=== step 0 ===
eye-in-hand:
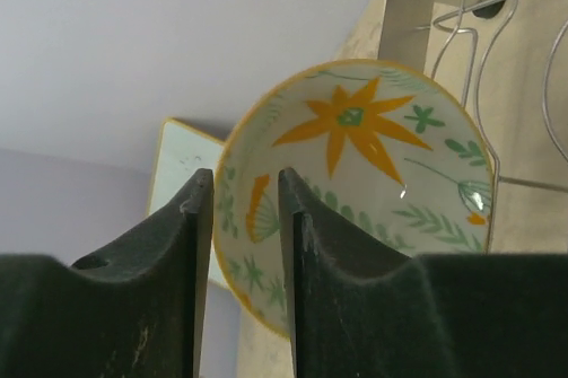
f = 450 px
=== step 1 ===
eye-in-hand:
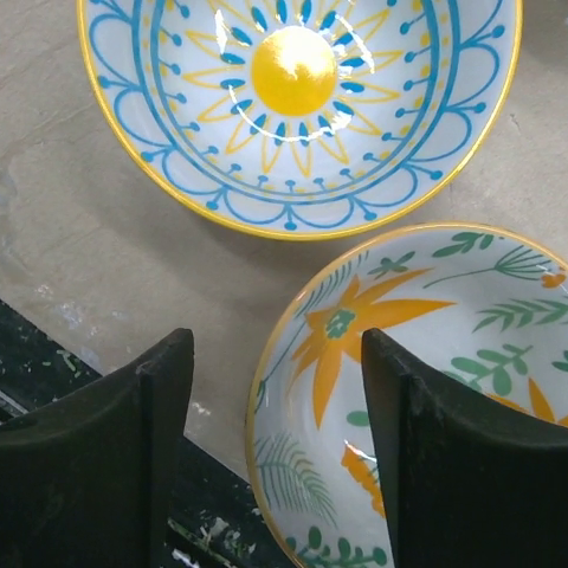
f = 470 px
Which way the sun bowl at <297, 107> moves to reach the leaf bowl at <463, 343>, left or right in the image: right.
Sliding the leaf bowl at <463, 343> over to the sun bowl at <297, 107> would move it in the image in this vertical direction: up.
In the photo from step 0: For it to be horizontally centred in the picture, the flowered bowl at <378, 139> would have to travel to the left.
